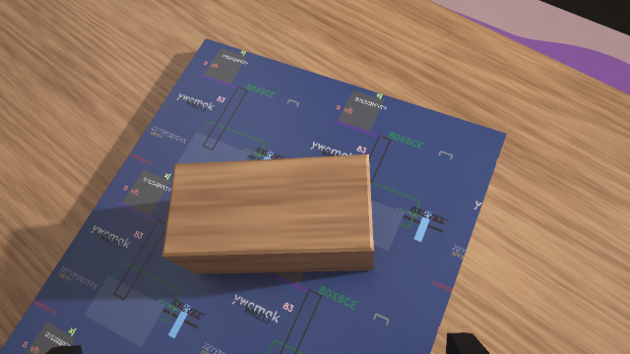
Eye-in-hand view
The photo places the block at [272, 215] at a depth of 149 mm.
The photo places the book at [271, 310] at a depth of 170 mm.
The photo places the spot at pixel [399, 265] at a depth of 171 mm.
The photo places the spot at pixel [617, 113] at a depth of 195 mm.
The photo places the spot at pixel [520, 149] at a depth of 194 mm.
The photo places the spot at pixel [436, 256] at a depth of 171 mm.
Looking through the camera, the spot at pixel [393, 168] is about 187 mm away.
In camera coordinates, the spot at pixel [143, 196] has a depth of 197 mm.
